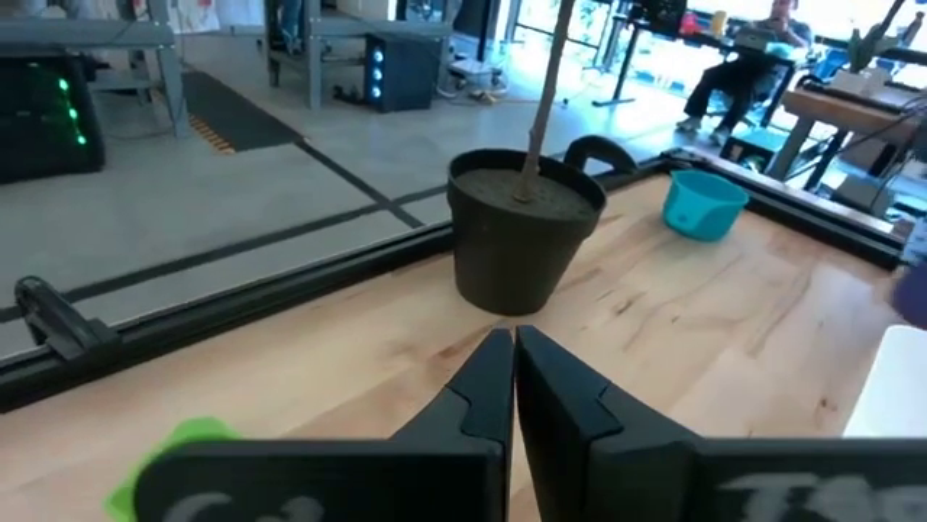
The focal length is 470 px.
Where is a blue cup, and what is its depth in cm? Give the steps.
Pixel: (706, 202)
Opposite edges: (668, 195), (735, 217)
Span in the image = sqrt((735 - 668)**2 + (217 - 195)**2) = 71 px
True span ~ 7.5 cm
Depth = focal length * true span / span in the image = 470 * 7.5 / 71 = 49.6 cm
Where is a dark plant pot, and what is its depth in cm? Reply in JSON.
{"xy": [516, 247], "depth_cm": 32.7}
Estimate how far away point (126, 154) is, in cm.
230.5
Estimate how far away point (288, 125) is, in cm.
295.4
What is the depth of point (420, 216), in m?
2.21
